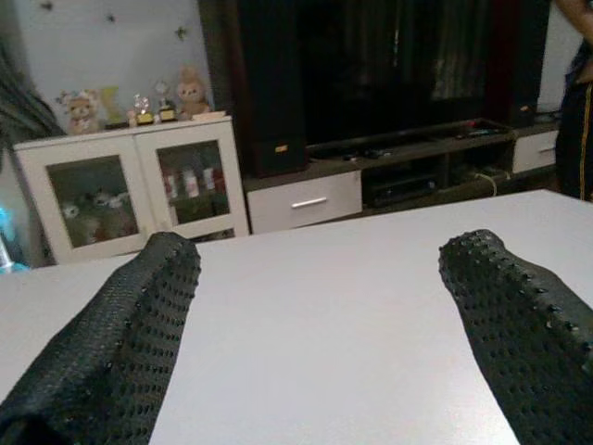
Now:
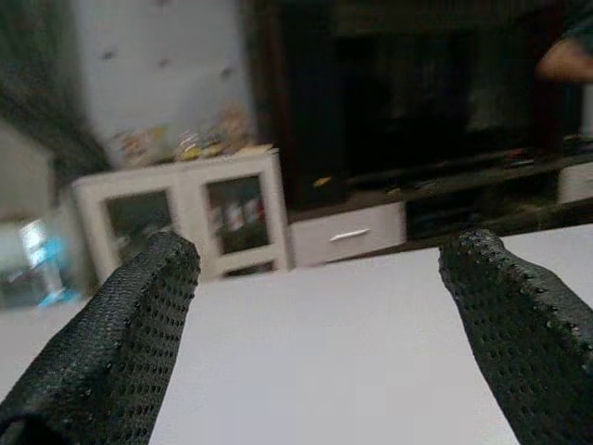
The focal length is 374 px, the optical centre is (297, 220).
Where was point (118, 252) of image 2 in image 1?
[67, 222]
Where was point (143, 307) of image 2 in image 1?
on the gripper
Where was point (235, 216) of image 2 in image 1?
[191, 184]
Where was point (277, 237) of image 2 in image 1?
[234, 206]
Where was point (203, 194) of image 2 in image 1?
[158, 161]
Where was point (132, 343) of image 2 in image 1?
on the gripper
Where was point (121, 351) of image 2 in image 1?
on the gripper
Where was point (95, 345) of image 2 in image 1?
on the gripper
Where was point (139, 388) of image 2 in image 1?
on the gripper
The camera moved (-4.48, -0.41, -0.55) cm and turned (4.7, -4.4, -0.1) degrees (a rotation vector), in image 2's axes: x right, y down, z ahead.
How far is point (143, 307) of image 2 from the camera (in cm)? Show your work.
Same point in image 1: it moves with the camera, so can't triangulate
Depth ≈ 6.9 cm
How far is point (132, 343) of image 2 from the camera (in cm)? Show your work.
Same point in image 1: it moves with the camera, so can't triangulate
Depth ≈ 6.4 cm
